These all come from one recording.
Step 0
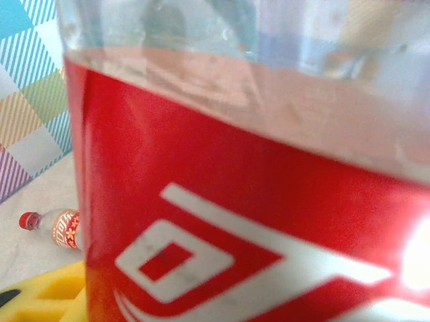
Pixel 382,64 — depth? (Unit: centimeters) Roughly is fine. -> 19
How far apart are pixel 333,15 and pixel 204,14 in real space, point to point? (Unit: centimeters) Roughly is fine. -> 9
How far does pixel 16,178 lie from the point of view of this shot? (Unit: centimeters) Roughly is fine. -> 57
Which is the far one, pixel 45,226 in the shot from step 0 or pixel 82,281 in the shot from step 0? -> pixel 45,226 in the shot from step 0
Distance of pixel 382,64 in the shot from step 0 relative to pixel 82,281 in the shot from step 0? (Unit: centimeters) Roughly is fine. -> 22
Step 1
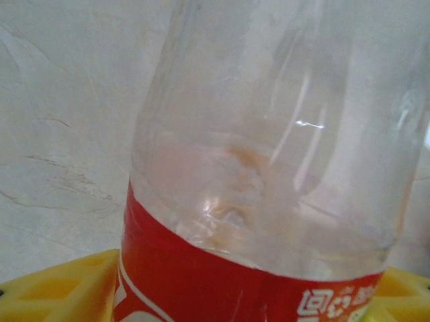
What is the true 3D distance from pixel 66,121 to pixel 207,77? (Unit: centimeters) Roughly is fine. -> 9
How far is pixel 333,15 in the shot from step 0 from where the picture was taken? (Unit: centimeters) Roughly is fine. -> 18
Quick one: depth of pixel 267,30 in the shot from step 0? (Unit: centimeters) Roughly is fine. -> 18
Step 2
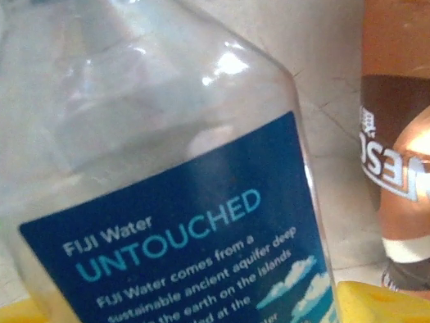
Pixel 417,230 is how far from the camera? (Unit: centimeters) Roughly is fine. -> 9
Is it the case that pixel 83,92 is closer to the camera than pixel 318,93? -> yes
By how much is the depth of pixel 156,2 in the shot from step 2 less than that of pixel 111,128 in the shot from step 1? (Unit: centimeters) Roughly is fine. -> 7
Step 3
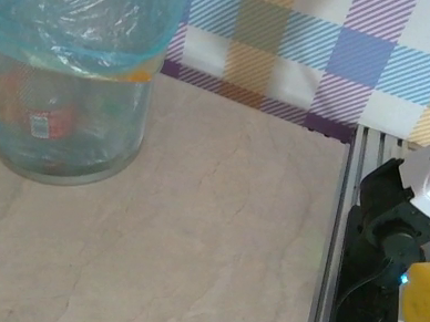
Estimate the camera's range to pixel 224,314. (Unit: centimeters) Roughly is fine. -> 48
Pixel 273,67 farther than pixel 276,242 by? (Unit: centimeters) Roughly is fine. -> 22
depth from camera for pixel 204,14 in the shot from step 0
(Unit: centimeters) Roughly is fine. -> 18
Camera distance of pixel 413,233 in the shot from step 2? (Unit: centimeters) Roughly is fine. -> 9
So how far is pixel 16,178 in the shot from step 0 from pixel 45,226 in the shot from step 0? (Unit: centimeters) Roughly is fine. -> 21
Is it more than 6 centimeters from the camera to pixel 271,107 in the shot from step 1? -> yes
